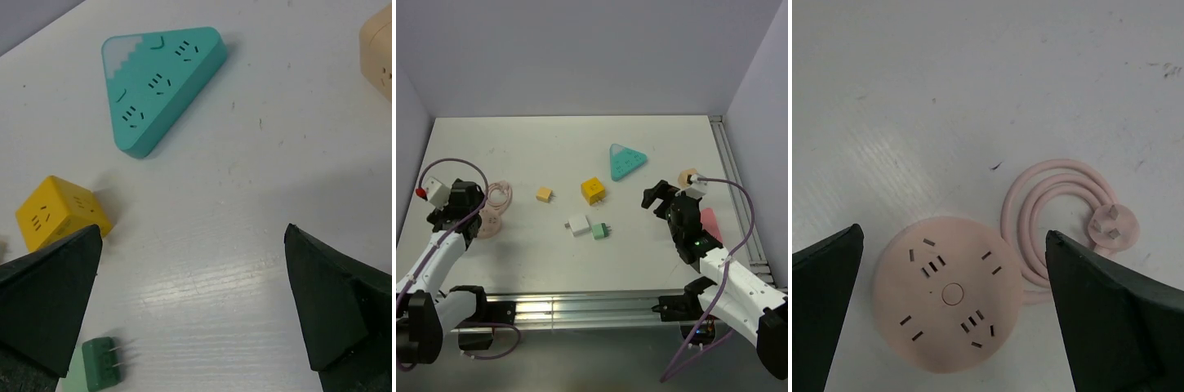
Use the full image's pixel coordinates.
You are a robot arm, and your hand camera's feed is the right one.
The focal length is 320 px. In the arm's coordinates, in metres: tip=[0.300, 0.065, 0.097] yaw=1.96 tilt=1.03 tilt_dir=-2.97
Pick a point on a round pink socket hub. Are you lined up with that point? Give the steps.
Round pink socket hub: pixel (948, 303)
Where the gripper would land if it went straight down: (925, 235)
Offset right in the picture ~ 0.014 m
Offset up in the picture ~ -0.044 m
Picture right, in the arm's axes = (cos(yaw), sin(yaw)) = (cos(1.96), sin(1.96)) = (-0.379, 0.925)
Picture up, in the arm's axes = (-sin(yaw), cos(yaw)) = (-0.925, -0.379)
Move = offset right * picture right + offset up * picture up = 0.014 * (-0.379, 0.925) + (-0.044) * (-0.925, -0.379) = (0.035, 0.030) m
Goal = tip + move = (0.300, 0.065) + (0.035, 0.030) = (0.335, 0.095) m
Length of the move = sqrt(0.035**2 + 0.030**2) = 0.046 m
Lined up (within 0.02 m)? 0.046 >= 0.02, so no
